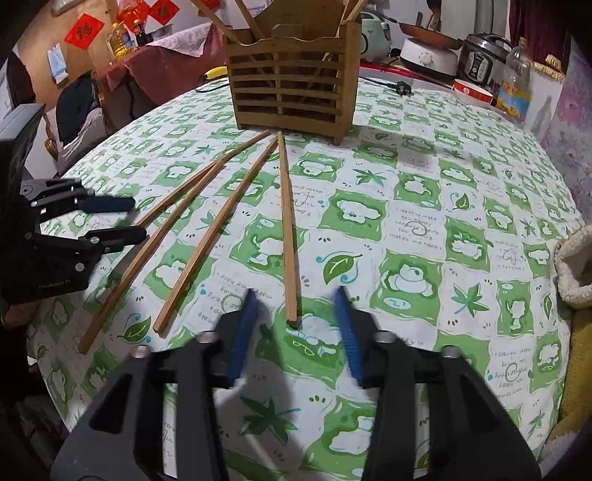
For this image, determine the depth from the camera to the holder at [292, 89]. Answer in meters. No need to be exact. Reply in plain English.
The holder at [292, 89] has a depth from the camera of 0.20 meters.
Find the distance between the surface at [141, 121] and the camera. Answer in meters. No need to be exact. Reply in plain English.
The range from the camera to the surface at [141, 121] is 0.38 meters.
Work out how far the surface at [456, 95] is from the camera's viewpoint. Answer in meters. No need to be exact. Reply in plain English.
As far as I can tell, the surface at [456, 95] is 0.41 meters from the camera.
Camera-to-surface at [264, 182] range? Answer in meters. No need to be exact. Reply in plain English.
From the viewpoint of this photo, the surface at [264, 182] is 0.19 meters away.
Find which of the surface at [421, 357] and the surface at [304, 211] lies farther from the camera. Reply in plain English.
In this photo, of the surface at [421, 357] and the surface at [304, 211], the more distant one is the surface at [304, 211].
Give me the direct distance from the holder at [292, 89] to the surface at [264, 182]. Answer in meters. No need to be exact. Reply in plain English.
Measured in 3D, the distance from the holder at [292, 89] to the surface at [264, 182] is 0.11 meters.
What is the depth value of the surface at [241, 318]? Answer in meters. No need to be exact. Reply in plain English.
The surface at [241, 318] sits 0.09 meters from the camera.
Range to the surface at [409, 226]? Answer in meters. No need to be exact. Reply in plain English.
The surface at [409, 226] sits 0.15 meters from the camera.
